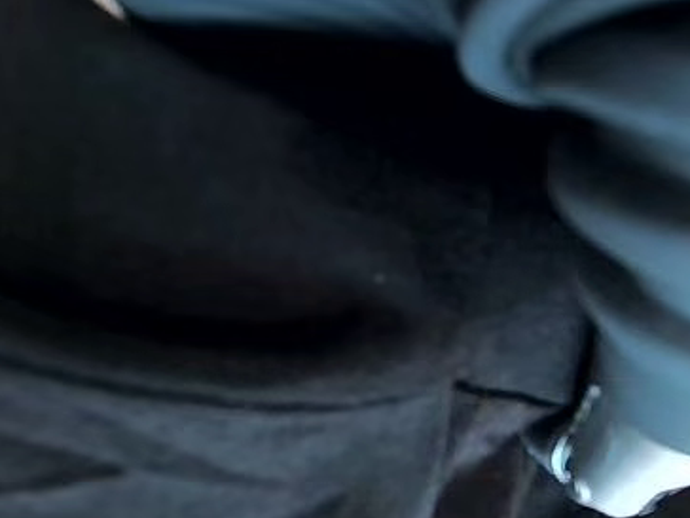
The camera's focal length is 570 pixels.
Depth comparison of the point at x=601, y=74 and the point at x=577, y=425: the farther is the point at x=577, y=425.
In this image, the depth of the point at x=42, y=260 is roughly 3.6 inches.
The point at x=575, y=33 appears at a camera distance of 2.4 inches.
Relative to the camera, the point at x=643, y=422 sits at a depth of 3.3 inches.
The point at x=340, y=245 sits 3.7 inches from the camera.
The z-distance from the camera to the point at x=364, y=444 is 3.6 inches.
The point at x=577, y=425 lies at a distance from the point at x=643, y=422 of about 0.6 inches.
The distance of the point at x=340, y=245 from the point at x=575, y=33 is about 1.8 inches.
